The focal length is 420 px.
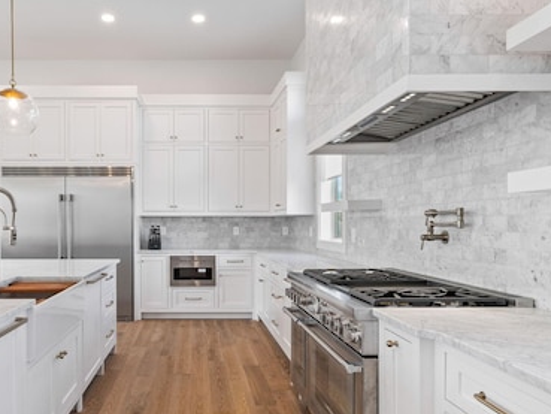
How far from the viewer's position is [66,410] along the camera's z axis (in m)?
2.08

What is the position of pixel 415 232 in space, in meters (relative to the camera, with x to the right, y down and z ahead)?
(0.79, 0.16, 2.65)

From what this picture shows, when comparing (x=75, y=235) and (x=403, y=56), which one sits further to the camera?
(x=75, y=235)

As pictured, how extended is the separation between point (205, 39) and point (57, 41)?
69.9 inches

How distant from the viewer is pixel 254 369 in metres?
3.35

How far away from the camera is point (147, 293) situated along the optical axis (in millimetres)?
4825

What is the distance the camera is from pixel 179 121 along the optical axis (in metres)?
5.25

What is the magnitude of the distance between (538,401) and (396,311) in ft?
2.06

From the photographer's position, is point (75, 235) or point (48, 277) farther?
point (75, 235)

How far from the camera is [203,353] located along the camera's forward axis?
3687 millimetres

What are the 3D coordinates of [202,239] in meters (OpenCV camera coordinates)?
(-1.03, 0.46, 5.58)

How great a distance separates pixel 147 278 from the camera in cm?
484

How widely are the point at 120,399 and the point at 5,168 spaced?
3491 mm

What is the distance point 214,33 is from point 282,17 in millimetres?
809

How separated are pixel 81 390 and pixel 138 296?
7.97 ft

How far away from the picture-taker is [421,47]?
5.58 feet

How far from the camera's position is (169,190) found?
518 cm

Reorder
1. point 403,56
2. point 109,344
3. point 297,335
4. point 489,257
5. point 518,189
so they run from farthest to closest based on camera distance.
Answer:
point 109,344 > point 297,335 > point 489,257 > point 403,56 > point 518,189

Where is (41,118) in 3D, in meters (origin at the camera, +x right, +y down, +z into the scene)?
(-2.86, -1.08, 4.68)

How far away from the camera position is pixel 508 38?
160 cm

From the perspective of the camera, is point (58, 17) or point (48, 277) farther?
point (58, 17)

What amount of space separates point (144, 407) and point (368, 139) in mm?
2238

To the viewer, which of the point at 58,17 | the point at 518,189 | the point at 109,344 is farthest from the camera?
the point at 58,17
